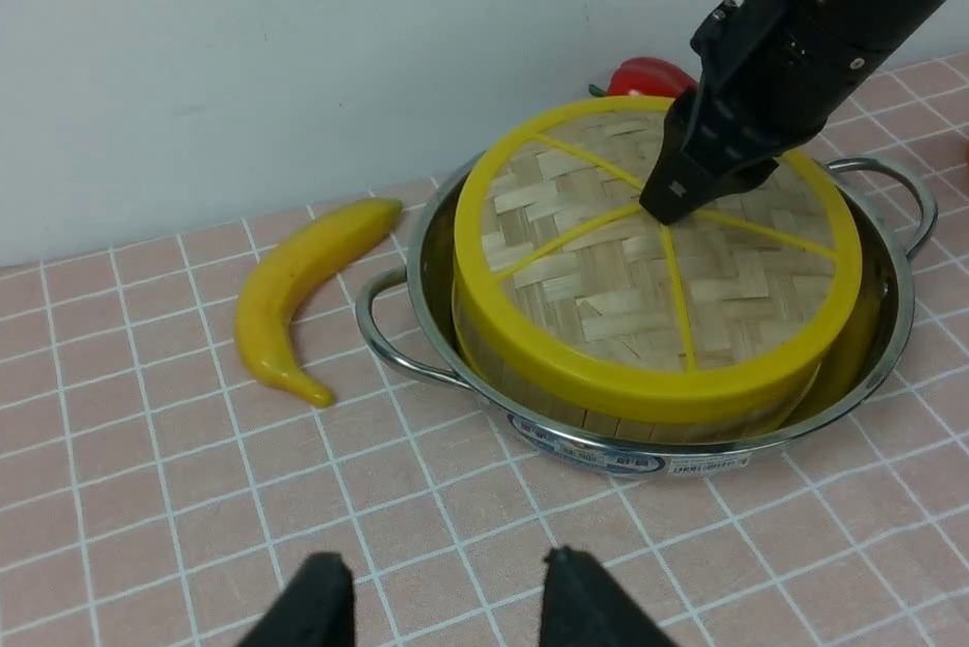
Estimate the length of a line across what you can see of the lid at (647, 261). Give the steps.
Physical span ≈ 21.1 cm
Edge pixels: (464, 186), (834, 338)
Span in pixels = √((834 − 464)² + (338 − 186)²) = 400 px
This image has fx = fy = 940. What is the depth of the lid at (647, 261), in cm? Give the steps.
Depth = focal length × physical span ÷ span in pixels = 940 × 21.1 ÷ 400 = 49.6 cm
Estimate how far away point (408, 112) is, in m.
0.661
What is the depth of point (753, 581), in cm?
47.6
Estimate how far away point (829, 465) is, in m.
0.518
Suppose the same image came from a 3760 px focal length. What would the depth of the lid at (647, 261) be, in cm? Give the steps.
Depth = focal length × physical span ÷ span in pixels = 3760 × 21.1 ÷ 400 = 198.3 cm
